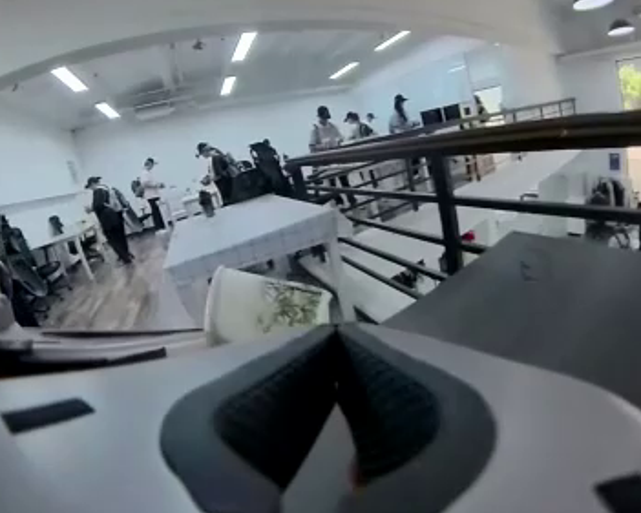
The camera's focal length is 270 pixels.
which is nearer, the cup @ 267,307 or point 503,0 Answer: The cup @ 267,307
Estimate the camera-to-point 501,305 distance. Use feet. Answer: 1.4 ft
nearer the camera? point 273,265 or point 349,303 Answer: Point 349,303
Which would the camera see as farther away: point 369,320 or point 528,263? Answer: Point 369,320
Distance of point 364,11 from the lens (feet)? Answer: 6.3 ft
